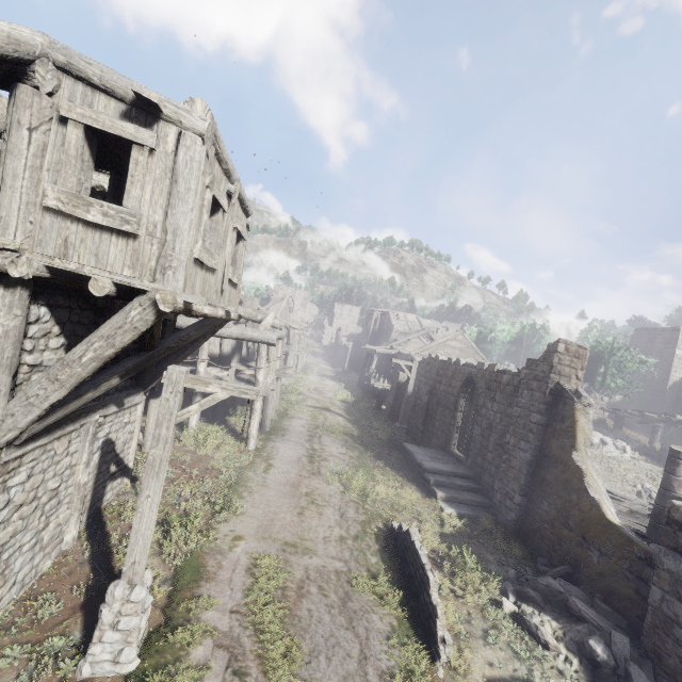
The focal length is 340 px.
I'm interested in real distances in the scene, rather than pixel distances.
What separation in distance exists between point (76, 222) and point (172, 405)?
3.08m

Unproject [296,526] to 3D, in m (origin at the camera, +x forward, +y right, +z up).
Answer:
(9.44, -1.22, -5.15)

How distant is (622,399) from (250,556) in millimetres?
42098

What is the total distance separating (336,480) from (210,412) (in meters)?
7.22

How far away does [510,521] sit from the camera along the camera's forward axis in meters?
11.8

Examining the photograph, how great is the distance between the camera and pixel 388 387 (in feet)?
99.5

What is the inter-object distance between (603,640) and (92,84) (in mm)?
13973

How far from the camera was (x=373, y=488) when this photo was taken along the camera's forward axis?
515 inches

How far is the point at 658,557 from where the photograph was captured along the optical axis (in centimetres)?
737

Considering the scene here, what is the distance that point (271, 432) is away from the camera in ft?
53.7

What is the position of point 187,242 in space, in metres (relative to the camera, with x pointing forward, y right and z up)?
(5.27, -2.38, 1.52)

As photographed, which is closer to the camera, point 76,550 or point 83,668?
point 83,668

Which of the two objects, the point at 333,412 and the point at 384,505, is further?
the point at 333,412

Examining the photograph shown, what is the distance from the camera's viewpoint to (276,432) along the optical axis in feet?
53.5

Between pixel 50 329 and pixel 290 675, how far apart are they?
7085 millimetres

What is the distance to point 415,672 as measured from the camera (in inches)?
245

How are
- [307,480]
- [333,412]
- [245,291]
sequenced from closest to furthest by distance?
[307,480], [333,412], [245,291]

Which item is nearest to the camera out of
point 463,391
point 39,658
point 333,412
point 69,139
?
point 69,139

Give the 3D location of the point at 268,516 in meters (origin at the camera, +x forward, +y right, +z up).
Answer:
(9.58, -2.05, -4.92)

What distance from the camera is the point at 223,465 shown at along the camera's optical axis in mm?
12195

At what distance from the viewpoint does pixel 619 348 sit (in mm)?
29109

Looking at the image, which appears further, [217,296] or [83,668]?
[217,296]

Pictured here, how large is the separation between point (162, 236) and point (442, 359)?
56.6 feet
